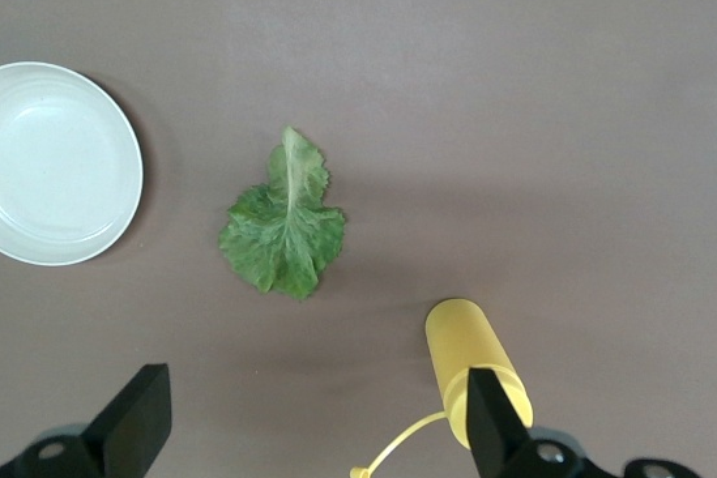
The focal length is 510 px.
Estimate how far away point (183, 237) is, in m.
0.52
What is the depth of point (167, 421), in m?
0.15
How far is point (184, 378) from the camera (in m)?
0.55
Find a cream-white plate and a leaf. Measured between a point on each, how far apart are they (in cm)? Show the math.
Cream-white plate: pixel (38, 149), depth ≈ 50.4 cm
Leaf: pixel (280, 239), depth ≈ 50.5 cm
Offset in the image plane ≈ 26.0 cm
Depth offset = 50.5 - 50.4 = 0.1 cm
Straight-line distance = √(offset in the image plane² + depth offset²) = √(26.0² + 0.1²) = 26.0 cm
